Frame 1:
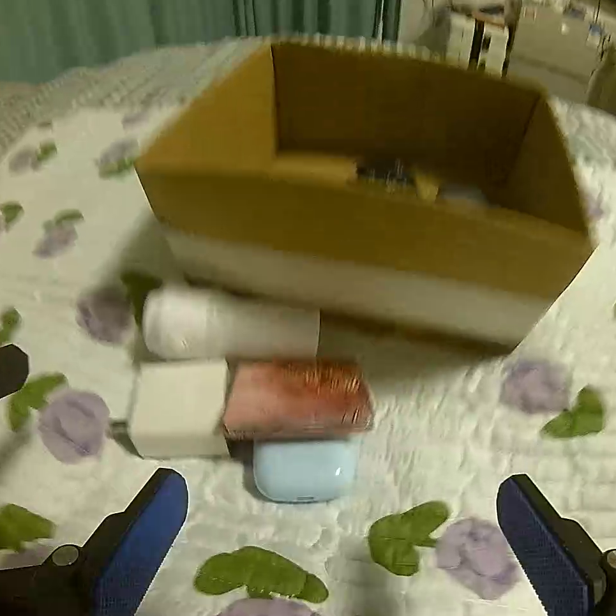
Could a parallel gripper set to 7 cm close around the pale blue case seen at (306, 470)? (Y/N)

Y.

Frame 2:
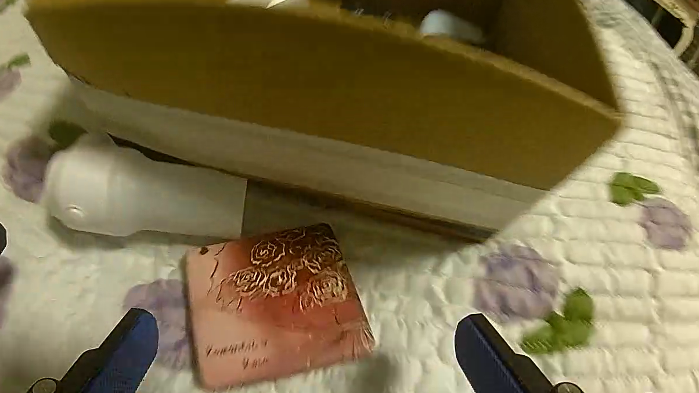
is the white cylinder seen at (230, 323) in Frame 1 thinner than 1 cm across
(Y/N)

N.

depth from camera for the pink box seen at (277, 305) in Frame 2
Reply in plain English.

The z-distance from the camera to the pink box seen at (277, 305) in Frame 2 is 13.9 cm.

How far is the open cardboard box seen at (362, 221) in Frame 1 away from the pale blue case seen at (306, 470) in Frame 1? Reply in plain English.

As the crow flies, the open cardboard box seen at (362, 221) in Frame 1 to the pale blue case seen at (306, 470) in Frame 1 is 11.4 cm.

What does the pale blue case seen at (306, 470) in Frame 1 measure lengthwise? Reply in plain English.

In real life, the pale blue case seen at (306, 470) in Frame 1 is about 4.9 cm long.

